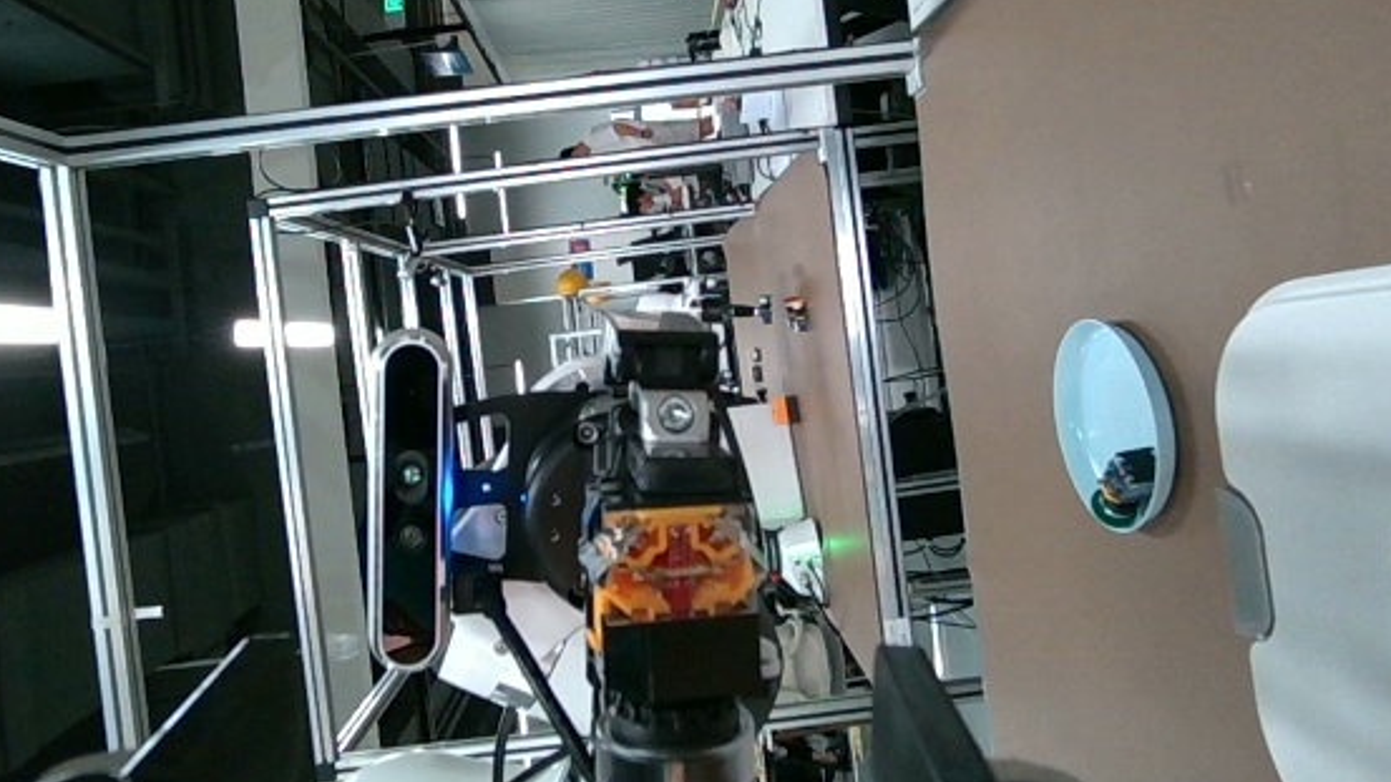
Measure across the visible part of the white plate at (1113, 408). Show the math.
True size ≈ 17.9 cm
Edges: (1114, 325), (1114, 531)
Apparent size = 531 - 325 = 206 px
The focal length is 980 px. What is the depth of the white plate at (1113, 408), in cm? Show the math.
Distance = focal length · true size / apparent size = 980 · 17.9 / 206 = 85.2 cm
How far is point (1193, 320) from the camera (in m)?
0.73
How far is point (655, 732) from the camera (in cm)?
19.1
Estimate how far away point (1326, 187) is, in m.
0.57
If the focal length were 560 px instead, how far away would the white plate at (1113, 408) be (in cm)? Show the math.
Distance = focal length · true size / apparent size = 560 · 17.9 / 206 = 48.7 cm
